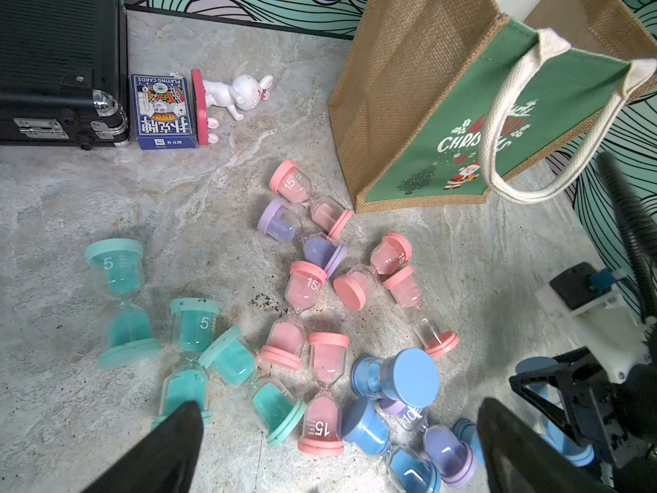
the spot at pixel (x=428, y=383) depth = 0.231 metres
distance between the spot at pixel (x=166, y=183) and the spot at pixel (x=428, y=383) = 0.337 metres
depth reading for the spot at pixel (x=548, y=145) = 0.350 metres
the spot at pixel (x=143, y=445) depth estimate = 0.074 metres
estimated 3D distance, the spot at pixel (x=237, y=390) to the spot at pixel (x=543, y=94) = 0.398 metres
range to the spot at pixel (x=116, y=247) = 0.249 metres
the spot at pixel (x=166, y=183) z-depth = 0.326 metres
